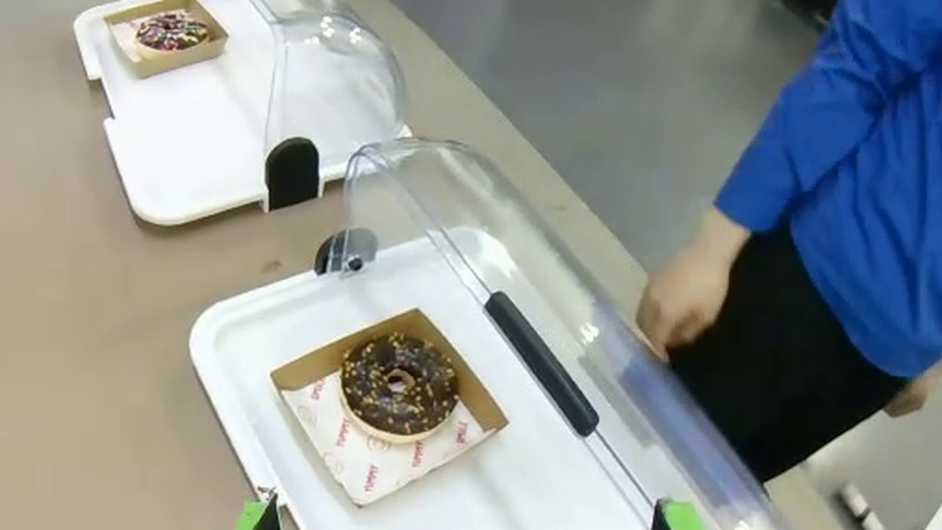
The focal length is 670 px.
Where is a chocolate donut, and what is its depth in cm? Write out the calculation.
Position in the image: (397, 377)
Edges: (342, 387), (457, 387)
Apparent size = 457 - 342 = 115 px
Physical size: about 9.0 cm
Depth = focal length * physical size / apparent size = 670 * 9.0 / 115 = 52.4 cm
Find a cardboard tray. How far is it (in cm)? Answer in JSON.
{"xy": [149, 62], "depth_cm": 69.5}
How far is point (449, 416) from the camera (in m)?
0.524
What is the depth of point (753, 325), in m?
0.632
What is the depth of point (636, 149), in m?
2.450
